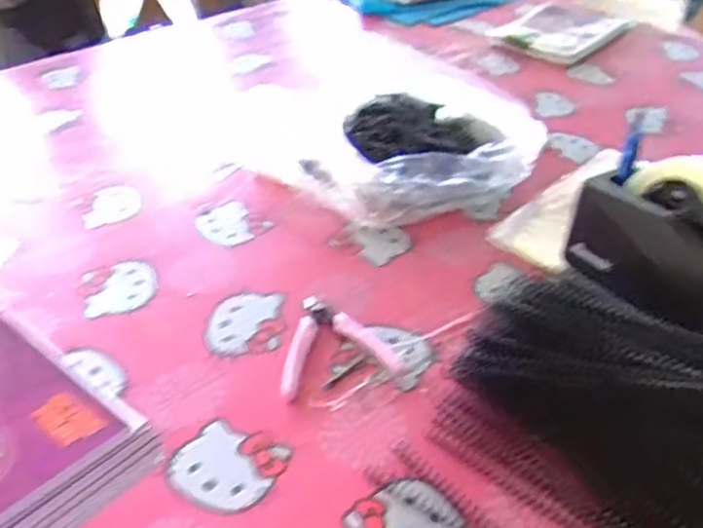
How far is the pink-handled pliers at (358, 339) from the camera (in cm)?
62.3
